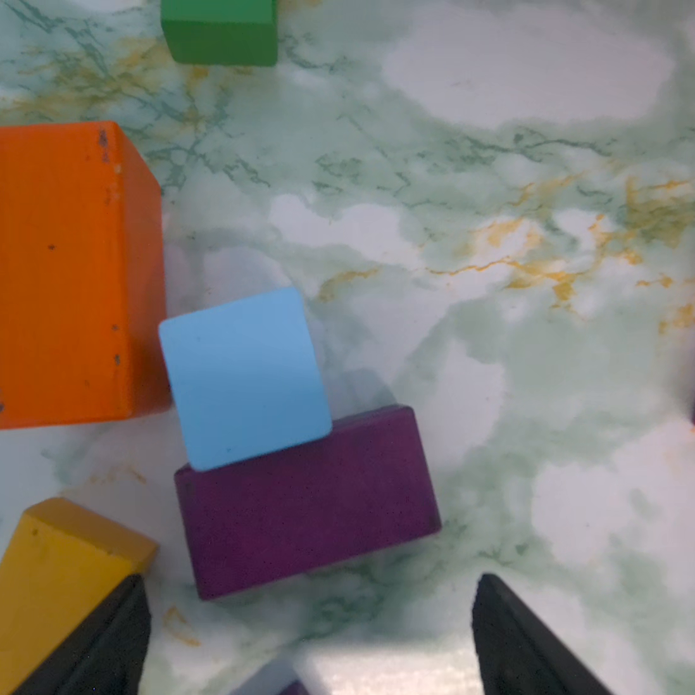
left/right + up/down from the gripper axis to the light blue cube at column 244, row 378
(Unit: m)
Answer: Left 0.012 m and up 0.044 m
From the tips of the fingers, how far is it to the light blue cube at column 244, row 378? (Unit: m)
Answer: ~0.048 m
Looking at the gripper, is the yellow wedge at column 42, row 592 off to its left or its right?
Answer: Left
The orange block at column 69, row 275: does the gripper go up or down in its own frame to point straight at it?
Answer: Up
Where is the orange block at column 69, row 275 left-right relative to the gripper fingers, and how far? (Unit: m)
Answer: Left 0.048 m
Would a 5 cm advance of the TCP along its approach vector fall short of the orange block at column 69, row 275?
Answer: No
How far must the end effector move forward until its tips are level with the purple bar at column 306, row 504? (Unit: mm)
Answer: ~14 mm
